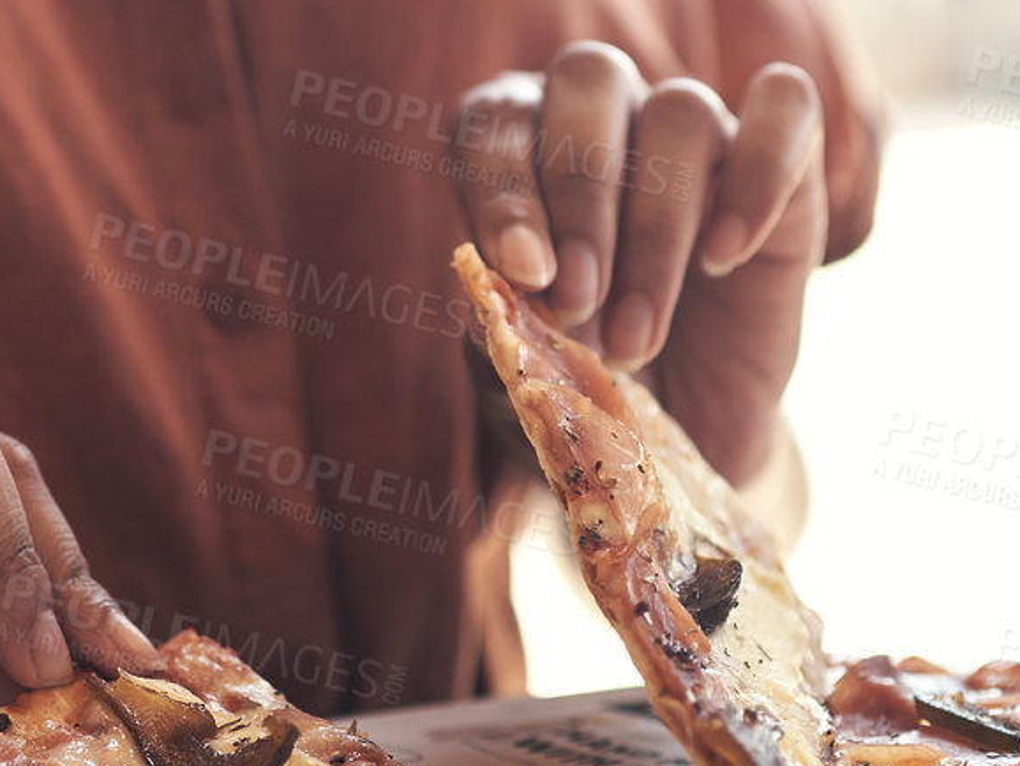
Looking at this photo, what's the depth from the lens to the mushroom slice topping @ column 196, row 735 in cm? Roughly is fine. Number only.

56

